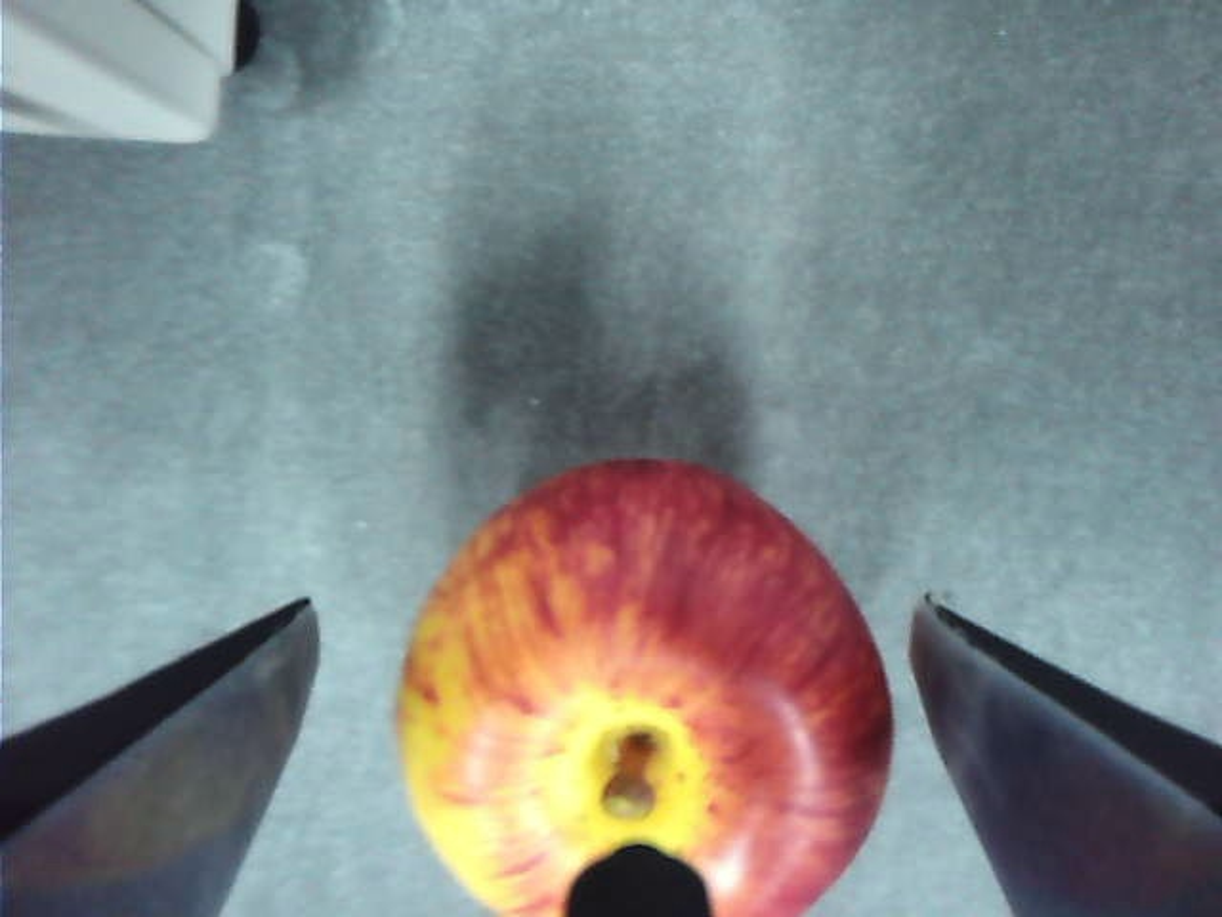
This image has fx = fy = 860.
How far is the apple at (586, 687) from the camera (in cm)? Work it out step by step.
True size: about 6.9 cm
Opposite edges: (400, 687), (886, 687)
Size in pixels = 886 - 400 = 486 px
Distance from the camera = focal length * true size / size in pixels = 860 * 6.9 / 486 = 12.2 cm
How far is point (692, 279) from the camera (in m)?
0.176
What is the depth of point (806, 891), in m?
0.117
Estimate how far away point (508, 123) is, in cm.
17.7
